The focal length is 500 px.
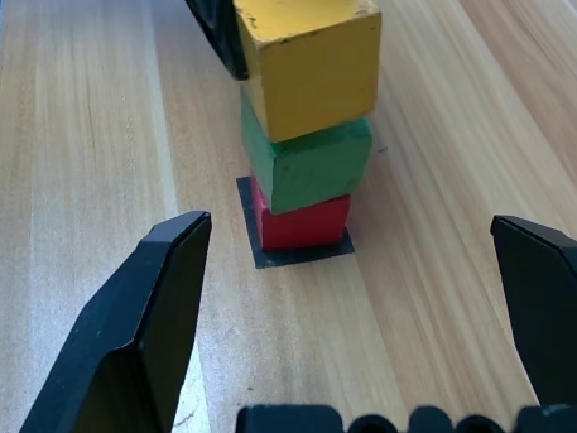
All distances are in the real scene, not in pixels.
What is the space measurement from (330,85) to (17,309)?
0.558 ft

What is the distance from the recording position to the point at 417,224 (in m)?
0.26

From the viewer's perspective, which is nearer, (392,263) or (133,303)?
(133,303)

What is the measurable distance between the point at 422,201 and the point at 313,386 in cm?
11.3

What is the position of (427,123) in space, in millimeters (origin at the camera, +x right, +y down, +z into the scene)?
(83, -56, 291)

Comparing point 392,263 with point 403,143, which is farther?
point 403,143

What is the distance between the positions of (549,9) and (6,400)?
16.13 inches

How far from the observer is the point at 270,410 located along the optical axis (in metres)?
0.06

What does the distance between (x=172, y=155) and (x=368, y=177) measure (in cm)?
10.6

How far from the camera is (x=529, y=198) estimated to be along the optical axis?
0.27 m

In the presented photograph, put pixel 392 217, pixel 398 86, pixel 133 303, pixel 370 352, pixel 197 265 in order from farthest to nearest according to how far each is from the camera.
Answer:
1. pixel 398 86
2. pixel 392 217
3. pixel 370 352
4. pixel 197 265
5. pixel 133 303

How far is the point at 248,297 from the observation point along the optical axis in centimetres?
23.1

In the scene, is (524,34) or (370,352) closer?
(370,352)

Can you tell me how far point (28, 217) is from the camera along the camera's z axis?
0.804ft

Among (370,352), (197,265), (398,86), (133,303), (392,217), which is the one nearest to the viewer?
(133,303)

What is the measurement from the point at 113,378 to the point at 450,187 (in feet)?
0.74

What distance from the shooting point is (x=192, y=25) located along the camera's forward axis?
0.32 meters

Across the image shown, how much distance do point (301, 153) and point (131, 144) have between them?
0.13m

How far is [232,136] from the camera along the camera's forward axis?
0.28 m

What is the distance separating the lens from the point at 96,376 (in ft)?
0.25

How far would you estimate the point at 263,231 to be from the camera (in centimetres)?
22.6

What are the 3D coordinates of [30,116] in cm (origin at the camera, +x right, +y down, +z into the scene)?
(-14.1, -5.5, 27.7)

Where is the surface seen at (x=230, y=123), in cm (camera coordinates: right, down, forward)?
(-3.3, -5.3, 28.3)
